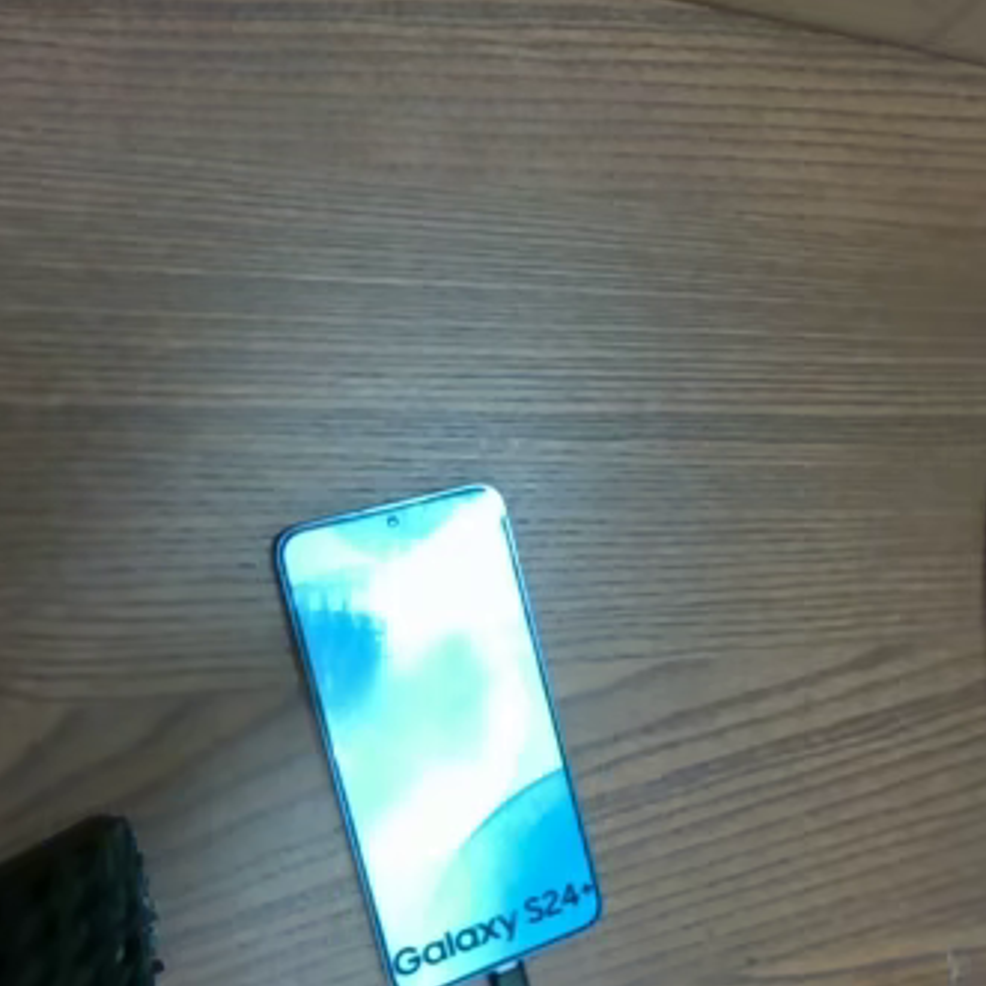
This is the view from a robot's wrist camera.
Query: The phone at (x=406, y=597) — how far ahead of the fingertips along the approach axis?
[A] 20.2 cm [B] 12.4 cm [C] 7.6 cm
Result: [A] 20.2 cm
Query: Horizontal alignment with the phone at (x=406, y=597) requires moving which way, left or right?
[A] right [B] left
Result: [B] left
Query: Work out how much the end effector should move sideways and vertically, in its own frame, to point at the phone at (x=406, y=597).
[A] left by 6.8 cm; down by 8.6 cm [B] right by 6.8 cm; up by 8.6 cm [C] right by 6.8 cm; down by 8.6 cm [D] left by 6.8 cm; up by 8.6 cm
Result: [A] left by 6.8 cm; down by 8.6 cm
